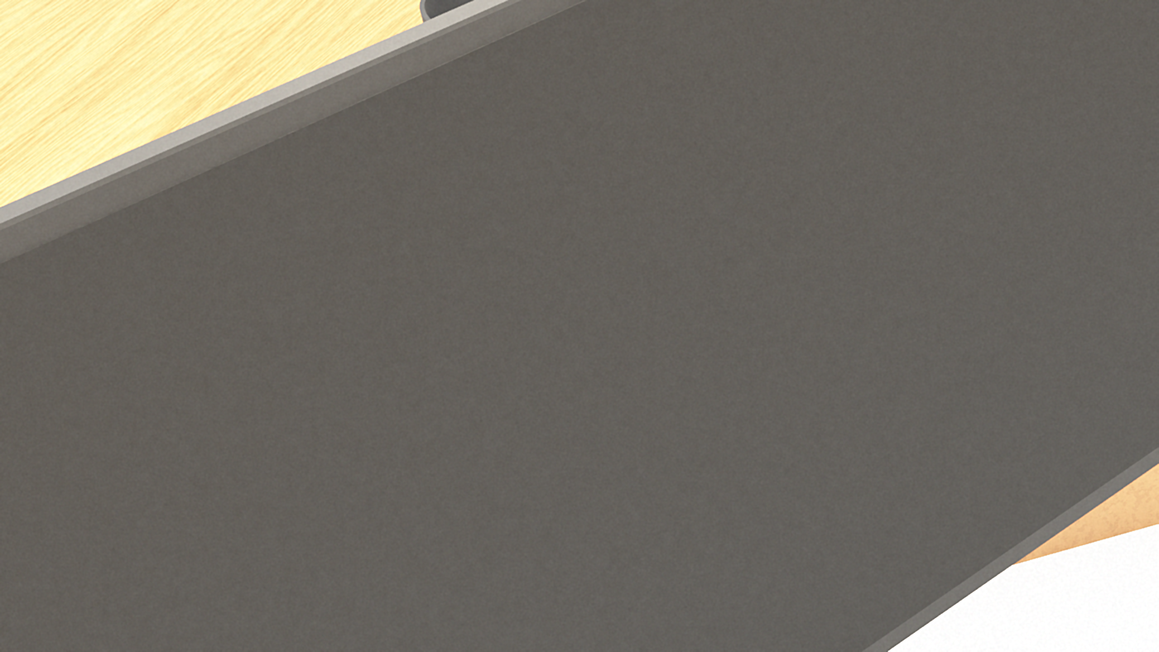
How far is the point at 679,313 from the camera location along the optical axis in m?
0.68

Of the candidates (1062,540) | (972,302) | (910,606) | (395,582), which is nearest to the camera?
(395,582)

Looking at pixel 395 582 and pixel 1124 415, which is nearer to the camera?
pixel 395 582

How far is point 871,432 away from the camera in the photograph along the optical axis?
0.78 m

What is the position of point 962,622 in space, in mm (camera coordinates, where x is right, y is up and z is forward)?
(177, -137, 1041)

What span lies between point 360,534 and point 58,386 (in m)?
0.12

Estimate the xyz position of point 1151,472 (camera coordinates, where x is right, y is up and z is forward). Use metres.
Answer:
(0.270, -0.069, 1.063)

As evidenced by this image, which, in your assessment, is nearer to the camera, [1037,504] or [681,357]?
[681,357]

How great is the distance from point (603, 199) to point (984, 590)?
1.607 ft

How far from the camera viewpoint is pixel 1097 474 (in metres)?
0.91

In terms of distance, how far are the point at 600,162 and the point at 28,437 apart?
0.18 metres

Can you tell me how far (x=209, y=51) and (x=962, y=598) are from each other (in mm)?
2013

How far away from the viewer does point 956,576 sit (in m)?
0.87

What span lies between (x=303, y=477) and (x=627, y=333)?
0.12m

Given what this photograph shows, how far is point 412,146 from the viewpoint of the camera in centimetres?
57.4

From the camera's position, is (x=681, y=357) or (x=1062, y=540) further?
(x=1062, y=540)

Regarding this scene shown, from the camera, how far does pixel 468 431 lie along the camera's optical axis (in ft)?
2.10

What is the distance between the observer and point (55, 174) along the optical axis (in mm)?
2544

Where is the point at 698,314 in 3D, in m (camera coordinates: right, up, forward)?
(0.036, 0.004, 0.684)

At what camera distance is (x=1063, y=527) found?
2.981 feet

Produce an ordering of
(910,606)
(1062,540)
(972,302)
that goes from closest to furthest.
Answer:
(972,302)
(910,606)
(1062,540)

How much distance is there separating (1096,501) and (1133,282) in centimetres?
10.9

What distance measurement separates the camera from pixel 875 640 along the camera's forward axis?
0.85 m
